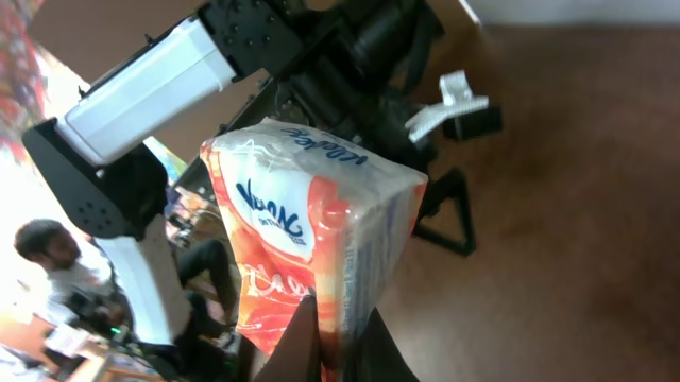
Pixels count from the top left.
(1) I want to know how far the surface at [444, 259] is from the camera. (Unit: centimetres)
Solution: 40.0 cm
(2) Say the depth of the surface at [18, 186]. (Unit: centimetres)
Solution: 254.1 cm
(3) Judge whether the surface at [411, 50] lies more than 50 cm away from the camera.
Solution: No
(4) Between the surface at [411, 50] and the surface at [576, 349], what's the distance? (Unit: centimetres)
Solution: 24.8 cm
